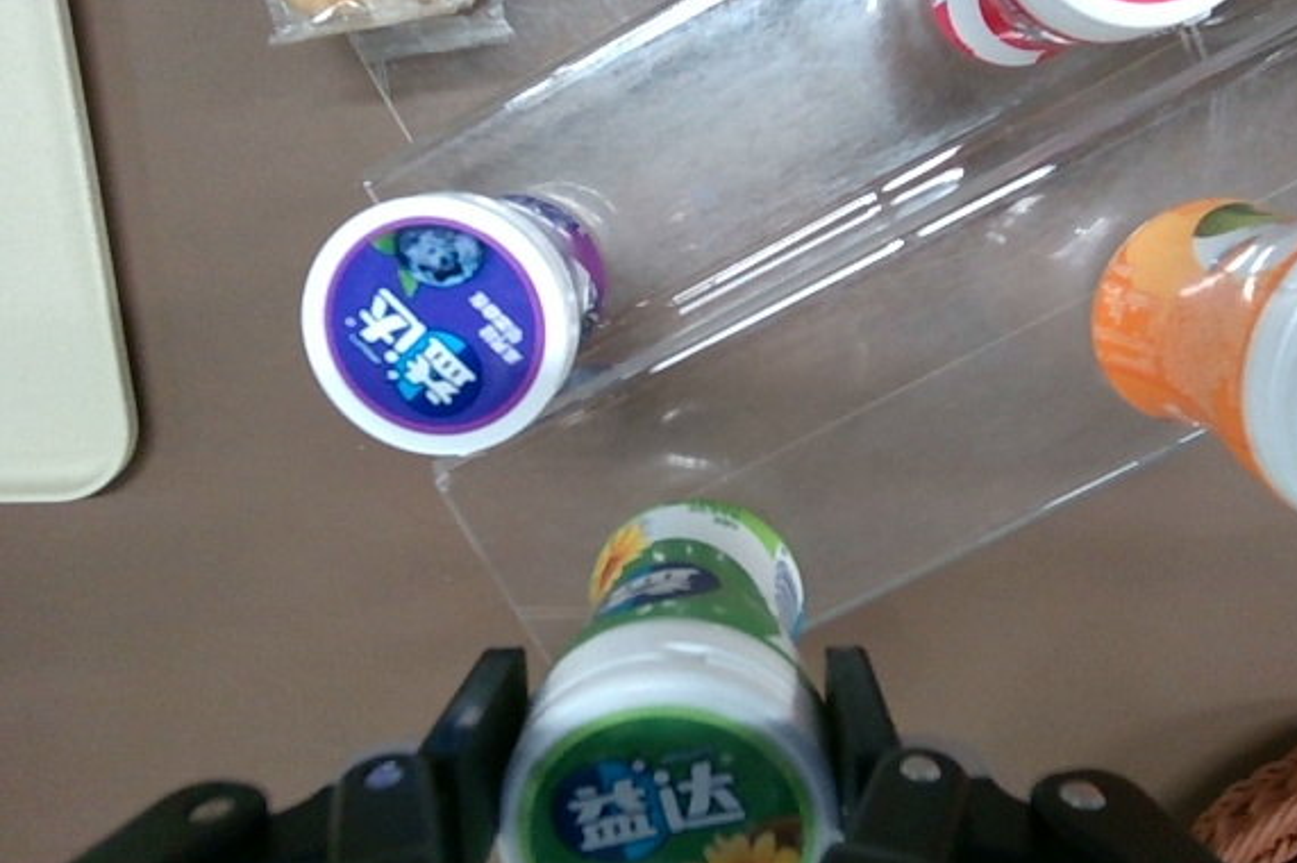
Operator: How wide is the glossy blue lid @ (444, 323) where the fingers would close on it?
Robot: Measured across, the glossy blue lid @ (444, 323) comes to 5.7 cm.
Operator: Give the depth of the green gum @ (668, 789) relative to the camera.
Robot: The green gum @ (668, 789) lies at roughly 13.0 cm from the camera.
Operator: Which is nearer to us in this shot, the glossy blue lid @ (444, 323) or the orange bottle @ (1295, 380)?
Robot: Between the glossy blue lid @ (444, 323) and the orange bottle @ (1295, 380), the one closer to the camera is the orange bottle.
